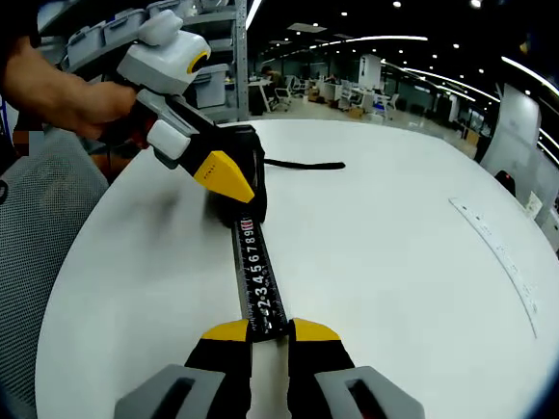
[request] Which one's further back, the spot at pixel column 369, row 281 or the spot at pixel column 109, row 234?
[reply] The spot at pixel column 109, row 234.
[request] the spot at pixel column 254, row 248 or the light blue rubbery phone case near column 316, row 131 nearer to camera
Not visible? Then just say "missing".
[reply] missing
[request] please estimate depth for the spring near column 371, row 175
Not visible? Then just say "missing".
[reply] missing
[request] Tell me the distance from the viewpoint to the case near column 248, row 171. Not visible? Then just say "missing".
[reply] Approx. 0.182 metres.
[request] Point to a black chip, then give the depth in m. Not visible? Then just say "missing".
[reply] missing
